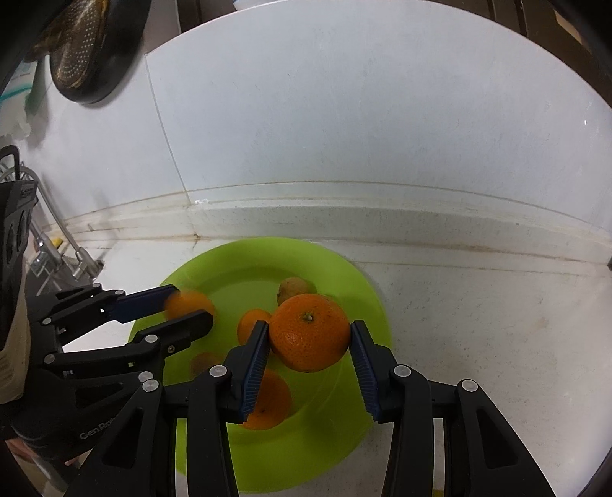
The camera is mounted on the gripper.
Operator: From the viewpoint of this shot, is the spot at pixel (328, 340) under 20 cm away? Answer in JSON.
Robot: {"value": true}
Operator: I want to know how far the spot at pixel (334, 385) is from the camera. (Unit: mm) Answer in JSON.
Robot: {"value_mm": 136}
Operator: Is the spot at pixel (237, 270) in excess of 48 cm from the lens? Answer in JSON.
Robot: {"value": false}
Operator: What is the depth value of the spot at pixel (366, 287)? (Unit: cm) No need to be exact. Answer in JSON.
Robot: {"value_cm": 18}
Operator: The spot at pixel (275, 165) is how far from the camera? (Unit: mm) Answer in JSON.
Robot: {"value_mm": 215}
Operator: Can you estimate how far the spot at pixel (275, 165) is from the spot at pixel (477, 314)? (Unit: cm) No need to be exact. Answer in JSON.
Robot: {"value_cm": 23}
